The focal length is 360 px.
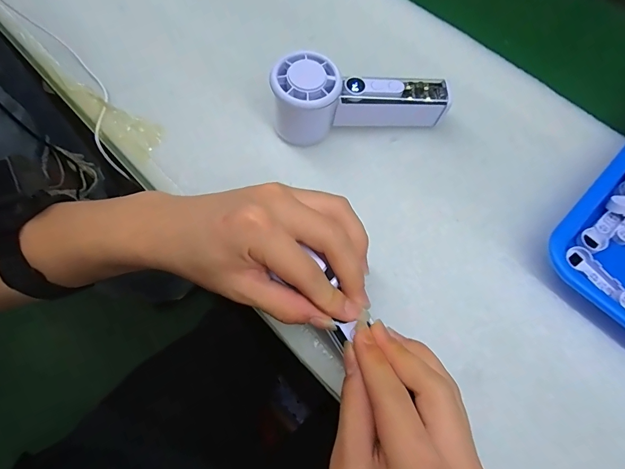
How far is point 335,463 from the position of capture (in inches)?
7.79

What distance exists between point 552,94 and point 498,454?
320 mm

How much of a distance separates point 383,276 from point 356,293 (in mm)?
68

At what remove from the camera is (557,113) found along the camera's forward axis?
0.34 meters

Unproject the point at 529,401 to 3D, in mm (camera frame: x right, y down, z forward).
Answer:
(156, 120, 259)

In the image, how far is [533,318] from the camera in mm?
282

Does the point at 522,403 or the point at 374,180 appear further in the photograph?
the point at 374,180

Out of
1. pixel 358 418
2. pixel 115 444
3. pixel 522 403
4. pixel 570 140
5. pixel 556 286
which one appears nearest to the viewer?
pixel 358 418

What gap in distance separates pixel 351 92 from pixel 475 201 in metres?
0.14

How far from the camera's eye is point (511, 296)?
287 millimetres

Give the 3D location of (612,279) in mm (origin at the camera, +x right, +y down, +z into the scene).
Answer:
(233, 35, 280)

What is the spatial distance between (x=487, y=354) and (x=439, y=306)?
1.92 inches

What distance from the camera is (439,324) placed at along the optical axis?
27.9 cm

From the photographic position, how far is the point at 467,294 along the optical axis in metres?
0.29

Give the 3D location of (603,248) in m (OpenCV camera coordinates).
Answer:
(0.237, 0.011, 0.293)

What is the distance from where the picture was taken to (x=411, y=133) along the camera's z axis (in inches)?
13.33

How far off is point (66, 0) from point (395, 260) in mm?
613

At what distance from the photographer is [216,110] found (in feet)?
2.59

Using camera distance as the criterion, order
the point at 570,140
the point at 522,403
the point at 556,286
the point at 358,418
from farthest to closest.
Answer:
the point at 570,140
the point at 556,286
the point at 522,403
the point at 358,418

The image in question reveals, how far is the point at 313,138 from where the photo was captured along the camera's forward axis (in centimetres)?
33.3

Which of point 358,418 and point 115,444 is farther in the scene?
point 115,444

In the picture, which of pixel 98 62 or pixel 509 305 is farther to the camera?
pixel 98 62

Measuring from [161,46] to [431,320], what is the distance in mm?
679
